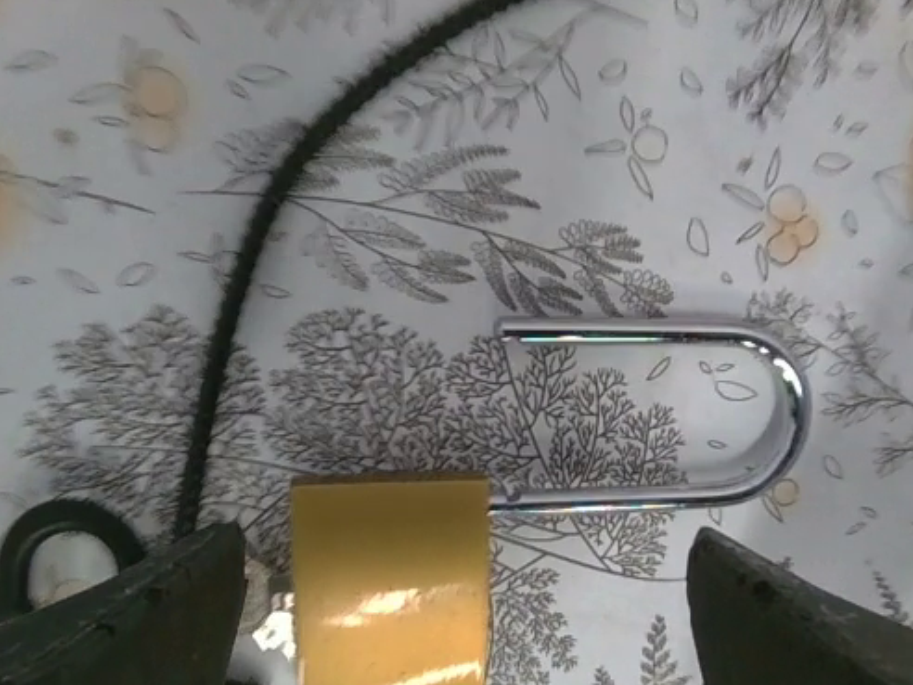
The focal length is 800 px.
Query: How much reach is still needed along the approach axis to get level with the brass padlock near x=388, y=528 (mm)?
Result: Approx. 18 millimetres
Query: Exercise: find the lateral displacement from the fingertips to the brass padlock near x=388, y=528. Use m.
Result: Left 0.016 metres
